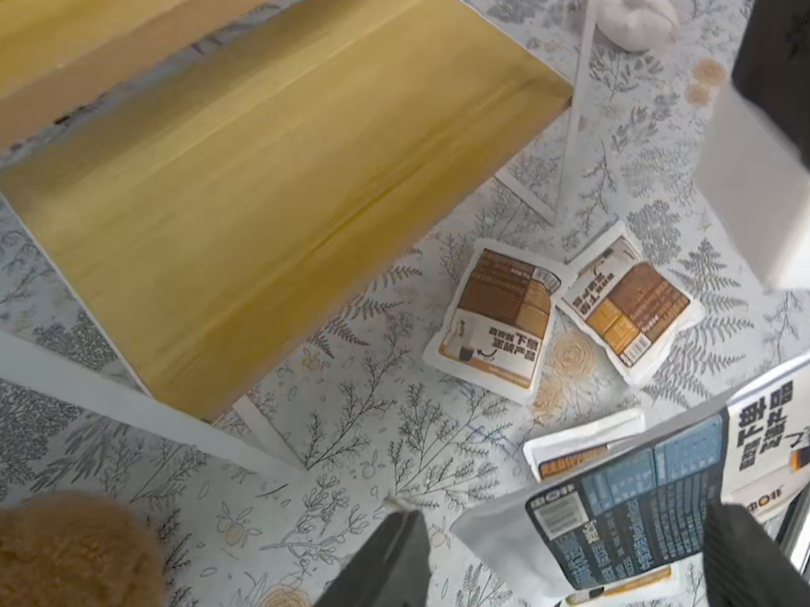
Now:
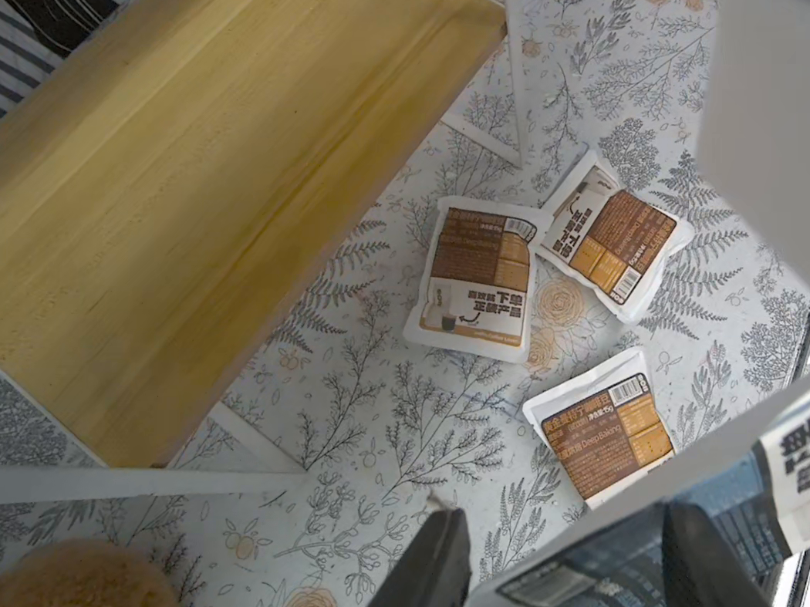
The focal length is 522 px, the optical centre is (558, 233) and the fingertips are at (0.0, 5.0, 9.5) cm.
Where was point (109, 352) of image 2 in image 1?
[184, 310]
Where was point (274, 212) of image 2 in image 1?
[348, 218]
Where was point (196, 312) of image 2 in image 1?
[266, 291]
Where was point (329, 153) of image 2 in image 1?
[404, 178]
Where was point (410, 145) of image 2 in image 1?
[473, 184]
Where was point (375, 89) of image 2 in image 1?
[450, 131]
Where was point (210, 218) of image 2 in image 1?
[292, 213]
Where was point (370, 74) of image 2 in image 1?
[448, 118]
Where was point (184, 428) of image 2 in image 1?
[234, 393]
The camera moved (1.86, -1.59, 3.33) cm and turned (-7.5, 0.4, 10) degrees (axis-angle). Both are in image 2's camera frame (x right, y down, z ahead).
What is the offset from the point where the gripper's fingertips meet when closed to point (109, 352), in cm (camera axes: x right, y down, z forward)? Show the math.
Same point in image 1: (184, 310)
Lens distortion: small
Without the rotation = (184, 310) rotated by (7.5, -0.4, -10) degrees = (198, 305)
Shift in x = 198 − 109 = 89 px
Pixels from centre = 198 − 558 = -360 px
Depth = (focal length × move right − pixels from centre × move ahead) ÷ shift = (522 × 1.86 − (-360) × 3.33) ÷ 89 = (970.92 − (-1198.8)) ÷ 89 = 2169.72 ÷ 89 = 24.4 cm
Right of the camera ≈ -21.1 cm
Down from the camera ≈ 5.2 cm
Offset = (right, down, depth) − fingertips = (-21.1, 5.2, 24.4) − (0.0, 5.0, 9.5) = (-21.1, 0.2, 14.9) cm
Between the fingers? no
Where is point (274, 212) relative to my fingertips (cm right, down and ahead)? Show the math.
Same point in image 1: (348, 218)
Lens distortion: small
Without the rotation = (348, 218) rotated by (7.5, -0.4, -10) degrees = (337, 187)
Shift in x = 337 − 274 = 63 px
Pixels from centre = 337 − 558 = -221 px
Depth = (focal length × move right − pixels from centre × move ahead) ÷ shift = (522 × 1.86 − (-221) × 3.33) ÷ 63 = (970.92 − (-735.93)) ÷ 63 = 1706.85 ÷ 63 = 27.1 cm
Right of the camera = (x − centre x) × depth ÷ focal length = (274 − 558) × 27.1 ÷ 522 = -14.7 cm
Down from the camera = (y − centre y) × depth ÷ focal length = (212 − 233) × 27.1 ÷ 522 = -1.1 cm
Offset = (right, down, depth) − fingertips = (-14.7, -1.1, 27.1) − (0.0, 5.0, 9.5) = (-14.7, -6.1, 17.6) cm
Between the fingers? no
